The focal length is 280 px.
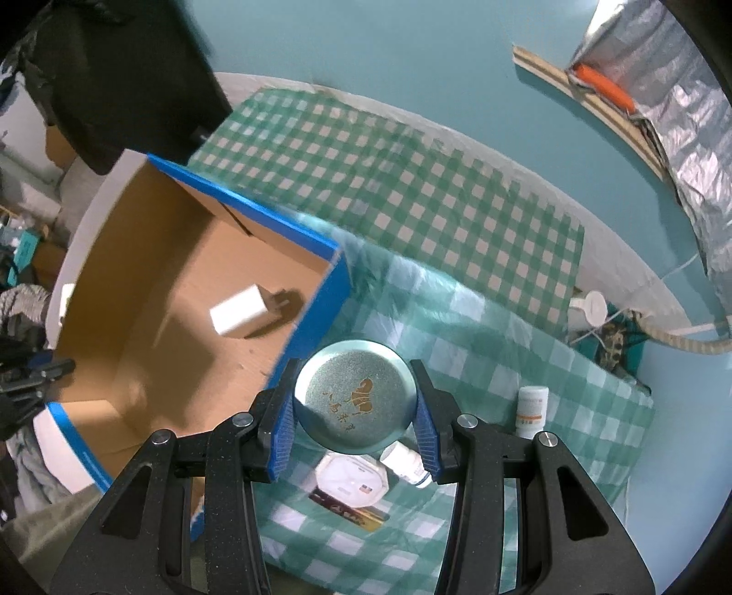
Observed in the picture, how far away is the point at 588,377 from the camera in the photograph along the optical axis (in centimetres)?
23.5

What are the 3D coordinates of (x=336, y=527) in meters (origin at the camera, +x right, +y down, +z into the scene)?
(-0.019, 0.244, 0.223)

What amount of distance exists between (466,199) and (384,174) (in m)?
0.216

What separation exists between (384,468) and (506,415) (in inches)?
5.25

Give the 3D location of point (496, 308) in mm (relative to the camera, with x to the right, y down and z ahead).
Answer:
(143, 12, 258)

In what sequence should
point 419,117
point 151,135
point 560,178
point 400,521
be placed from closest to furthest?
1. point 400,521
2. point 560,178
3. point 419,117
4. point 151,135

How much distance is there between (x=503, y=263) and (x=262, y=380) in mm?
595

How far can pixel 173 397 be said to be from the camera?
0.255 m

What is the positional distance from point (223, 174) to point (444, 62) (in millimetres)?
655

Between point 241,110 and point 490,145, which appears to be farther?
point 241,110

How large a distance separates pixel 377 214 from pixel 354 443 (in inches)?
23.50

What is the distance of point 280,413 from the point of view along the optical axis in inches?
3.10

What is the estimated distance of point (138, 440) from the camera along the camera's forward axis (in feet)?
0.782

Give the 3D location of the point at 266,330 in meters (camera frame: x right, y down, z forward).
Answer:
(-0.086, 0.034, 0.266)

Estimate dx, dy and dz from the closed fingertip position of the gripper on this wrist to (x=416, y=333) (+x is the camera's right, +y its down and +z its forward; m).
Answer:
(0.057, -0.001, 0.130)

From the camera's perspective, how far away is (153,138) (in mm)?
722

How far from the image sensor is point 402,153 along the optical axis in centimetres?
65.3

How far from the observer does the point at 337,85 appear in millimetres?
659

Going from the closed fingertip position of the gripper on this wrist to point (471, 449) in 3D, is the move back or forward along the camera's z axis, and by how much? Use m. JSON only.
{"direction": "back", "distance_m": 0.068}

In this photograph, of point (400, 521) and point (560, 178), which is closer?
point (400, 521)

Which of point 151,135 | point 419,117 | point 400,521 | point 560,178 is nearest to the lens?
point 400,521

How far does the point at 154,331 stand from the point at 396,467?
0.300 meters

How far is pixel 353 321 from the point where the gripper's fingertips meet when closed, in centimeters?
13.6

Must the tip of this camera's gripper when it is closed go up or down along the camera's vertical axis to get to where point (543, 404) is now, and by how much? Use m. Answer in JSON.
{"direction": "down", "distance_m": 0.067}

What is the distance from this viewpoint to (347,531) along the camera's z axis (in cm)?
22.1

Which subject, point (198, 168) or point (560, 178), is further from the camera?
point (198, 168)

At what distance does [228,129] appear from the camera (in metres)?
0.725
